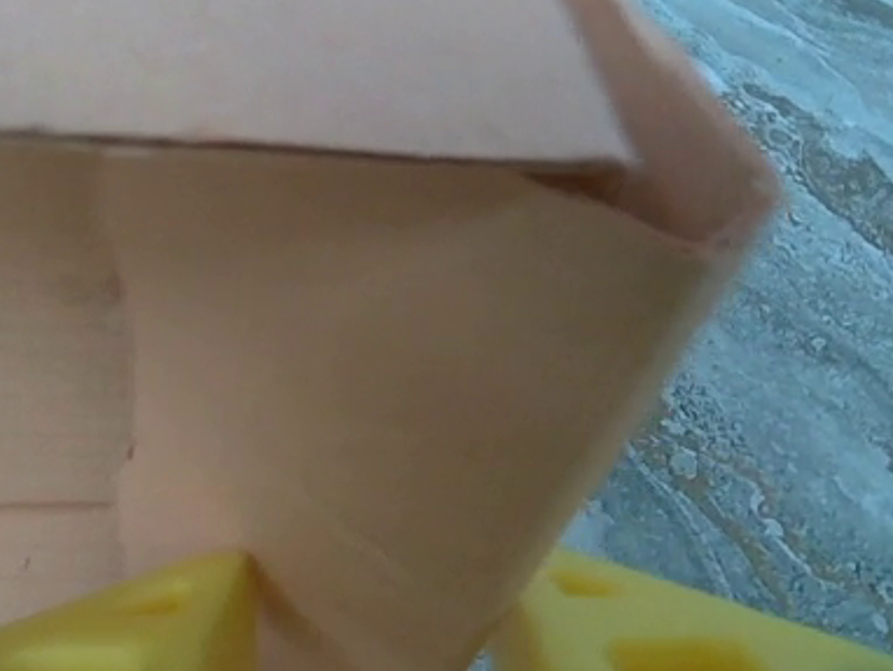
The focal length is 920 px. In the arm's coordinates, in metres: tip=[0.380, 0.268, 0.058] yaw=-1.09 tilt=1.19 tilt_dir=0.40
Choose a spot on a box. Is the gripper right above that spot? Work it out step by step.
Box: pixel (379, 386)
Where the gripper would land: (368, 589)
Offset right in the picture ≈ -0.006 m
Offset up in the picture ≈ 0.000 m
Picture right, in the arm's axes = (cos(yaw), sin(yaw)) = (cos(-1.09), sin(-1.09)) = (0.462, -0.887)
Picture up, in the arm's axes = (-sin(yaw), cos(yaw)) = (0.887, 0.462)
Move = offset right · picture right + offset up · picture up = -0.006 · (0.462, -0.887) + 0.000 · (0.887, 0.462) = (-0.003, 0.005) m
Goal = tip + move = (0.380, 0.268) + (-0.003, 0.005) = (0.377, 0.273) m
Length of the move = √((-0.003)² + 0.005²) = 0.006 m
Lined up (within 0.02 m)? 0.006 < 0.02, so yes
